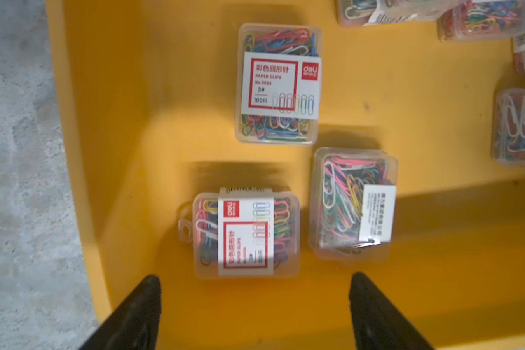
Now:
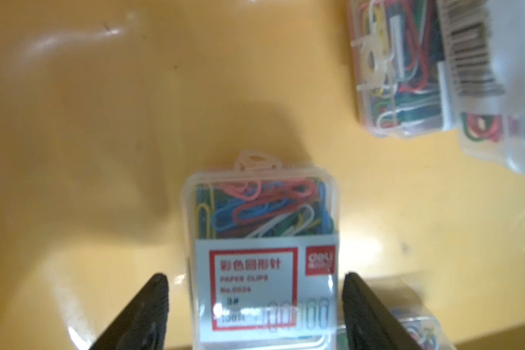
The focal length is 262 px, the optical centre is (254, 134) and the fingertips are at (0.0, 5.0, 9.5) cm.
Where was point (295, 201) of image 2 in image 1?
[299, 40]
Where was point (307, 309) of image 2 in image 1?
[301, 100]
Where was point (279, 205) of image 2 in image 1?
[289, 41]
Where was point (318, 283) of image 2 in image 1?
[308, 85]
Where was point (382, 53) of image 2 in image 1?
out of view
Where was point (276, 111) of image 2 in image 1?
[292, 10]
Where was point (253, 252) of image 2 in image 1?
[274, 61]
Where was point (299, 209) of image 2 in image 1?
[300, 48]
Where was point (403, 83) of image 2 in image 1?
out of view
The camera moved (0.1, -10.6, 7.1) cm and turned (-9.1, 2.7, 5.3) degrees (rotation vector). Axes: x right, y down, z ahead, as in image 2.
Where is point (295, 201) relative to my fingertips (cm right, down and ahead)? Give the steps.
Same point in image 1: (299, 40)
Lens distortion: small
With the camera's turn undone = (299, 40) rotated by (9.1, -2.7, -5.3) degrees = (278, -13)
Disparity in y = -13 - 201 = -214 px
Pixels from centre = -13 - 134 = -147 px
Depth = (focal length * move down - pixels from centre * move ahead) / disparity = (262 * (-10.6) - (-147) * 7.1) / (-214) = (-2777.2 - (-1043.7)) / (-214) = -1733.5 / (-214) = 8.1 cm
Right of the camera ~ 1.3 cm
Down from the camera ~ 1.9 cm
From the fingertips = (right, down, depth) - fingertips = (1.3, 1.9, 8.1) - (0.0, 5.0, 9.5) = (1.3, -3.1, -1.4) cm
Between the fingers? no
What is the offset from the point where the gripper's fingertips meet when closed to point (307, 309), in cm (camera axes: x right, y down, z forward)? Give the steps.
Same point in image 1: (301, 100)
Lens distortion: small
With the camera's turn undone = (301, 100) rotated by (9.1, -2.7, -5.3) degrees = (284, 53)
Disparity in y = 53 - 309 = -256 px
Pixels from centre = 53 - 134 = -81 px
Depth = (focal length * move down - pixels from centre * move ahead) / disparity = (262 * (-10.6) - (-81) * 7.1) / (-256) = (-2777.2 - (-575.1)) / (-256) = -2202.1 / (-256) = 8.6 cm
Right of the camera ~ 1.7 cm
Down from the camera ~ 5.4 cm
From the fingertips = (right, down, depth) - fingertips = (1.7, 5.4, 8.6) - (0.0, 5.0, 9.5) = (1.7, 0.4, -0.9) cm
Between the fingers? yes
